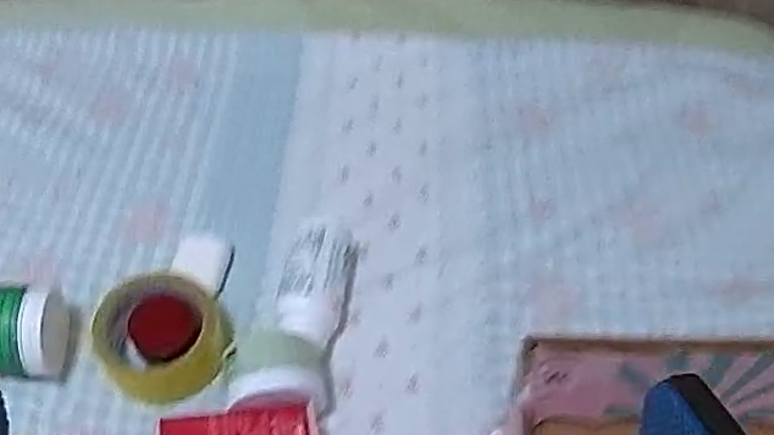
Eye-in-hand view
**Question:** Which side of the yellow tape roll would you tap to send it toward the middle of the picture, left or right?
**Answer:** left

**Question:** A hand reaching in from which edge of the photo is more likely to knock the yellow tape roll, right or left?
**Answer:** left

